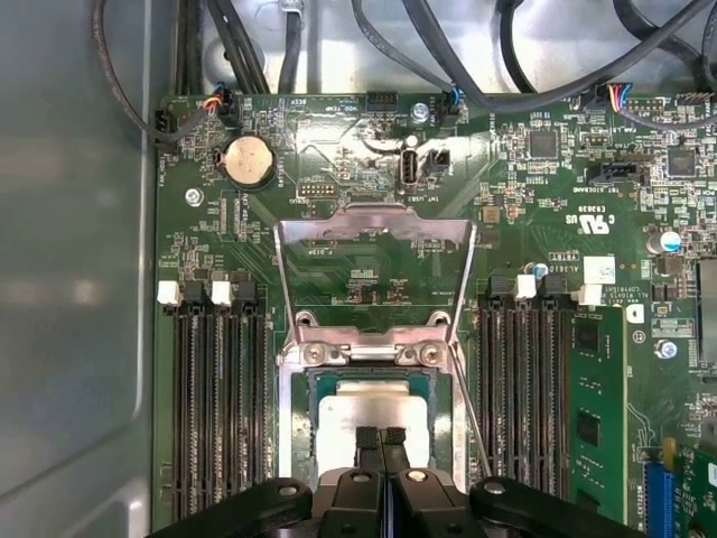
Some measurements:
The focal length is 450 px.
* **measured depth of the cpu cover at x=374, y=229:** 18.1 centimeters.
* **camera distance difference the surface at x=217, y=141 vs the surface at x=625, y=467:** 4.1 centimeters.
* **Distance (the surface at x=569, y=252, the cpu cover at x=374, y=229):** 8.2 centimeters.
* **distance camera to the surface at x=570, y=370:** 17.3 centimeters.
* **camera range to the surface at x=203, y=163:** 18.6 centimeters.
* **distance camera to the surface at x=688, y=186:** 18.4 centimeters.
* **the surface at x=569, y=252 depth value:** 18.3 centimeters.
